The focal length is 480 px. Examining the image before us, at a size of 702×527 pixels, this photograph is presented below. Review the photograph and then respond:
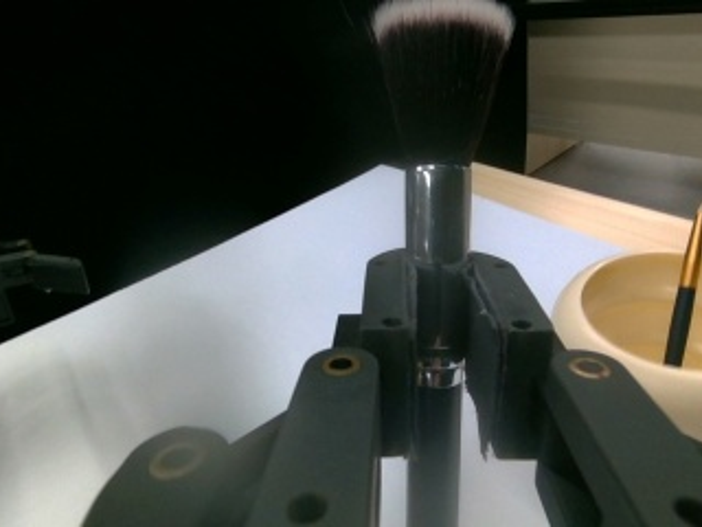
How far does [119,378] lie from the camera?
1.343 ft

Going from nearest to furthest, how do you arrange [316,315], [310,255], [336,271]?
1. [316,315]
2. [336,271]
3. [310,255]

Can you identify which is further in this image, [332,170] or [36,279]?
[332,170]

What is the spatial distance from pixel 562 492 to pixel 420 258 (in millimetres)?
47

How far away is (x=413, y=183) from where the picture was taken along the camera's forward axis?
9.0 centimetres

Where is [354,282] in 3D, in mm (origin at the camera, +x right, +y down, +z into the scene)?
(4, 17, 443)

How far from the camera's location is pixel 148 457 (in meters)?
0.059

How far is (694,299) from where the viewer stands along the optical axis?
0.733ft

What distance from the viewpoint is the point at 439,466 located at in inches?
3.72

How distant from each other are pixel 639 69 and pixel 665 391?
1.506m

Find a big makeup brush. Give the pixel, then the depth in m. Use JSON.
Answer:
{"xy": [439, 99], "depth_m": 0.084}

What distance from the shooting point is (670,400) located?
0.167 metres

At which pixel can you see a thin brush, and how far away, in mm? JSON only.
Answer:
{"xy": [685, 288], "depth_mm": 209}

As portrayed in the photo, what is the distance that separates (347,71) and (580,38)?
911mm

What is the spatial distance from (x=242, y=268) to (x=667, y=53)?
1372 millimetres

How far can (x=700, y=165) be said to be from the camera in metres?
1.592

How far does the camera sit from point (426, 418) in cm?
9.5

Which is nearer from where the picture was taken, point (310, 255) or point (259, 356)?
point (259, 356)

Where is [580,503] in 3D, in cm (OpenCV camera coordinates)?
(3.1, 3.3, 6.2)
